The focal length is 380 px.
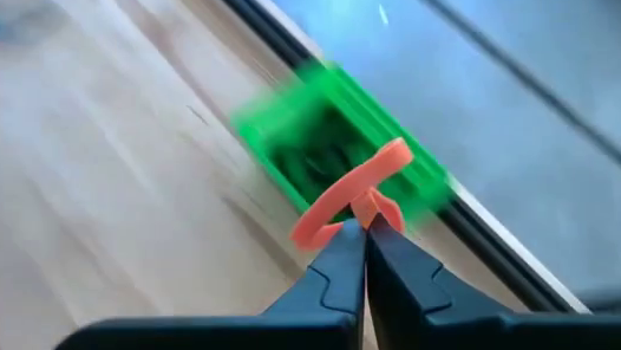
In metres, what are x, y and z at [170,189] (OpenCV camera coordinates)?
(-0.118, 0.012, 0.334)

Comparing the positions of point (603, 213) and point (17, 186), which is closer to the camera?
point (17, 186)

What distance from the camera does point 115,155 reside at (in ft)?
1.118

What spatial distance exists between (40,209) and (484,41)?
178.9 cm

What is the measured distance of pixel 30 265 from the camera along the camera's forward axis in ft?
0.972

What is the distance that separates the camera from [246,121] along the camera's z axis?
308mm

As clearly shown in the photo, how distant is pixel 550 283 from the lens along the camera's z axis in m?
0.322

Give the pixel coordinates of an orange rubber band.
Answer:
(351, 190)

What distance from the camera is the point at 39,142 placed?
33.8 cm

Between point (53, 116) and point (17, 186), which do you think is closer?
point (17, 186)

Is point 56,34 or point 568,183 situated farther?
point 568,183

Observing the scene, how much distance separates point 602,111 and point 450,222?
67.27 inches

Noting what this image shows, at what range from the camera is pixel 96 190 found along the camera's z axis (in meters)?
0.326

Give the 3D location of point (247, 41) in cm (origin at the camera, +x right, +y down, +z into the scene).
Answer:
(-6.7, -14.2, 41.2)

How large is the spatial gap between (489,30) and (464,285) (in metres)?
1.946

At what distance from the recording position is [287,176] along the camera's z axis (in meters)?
0.330

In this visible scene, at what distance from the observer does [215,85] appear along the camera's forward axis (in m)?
0.384

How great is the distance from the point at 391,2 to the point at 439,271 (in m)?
1.846
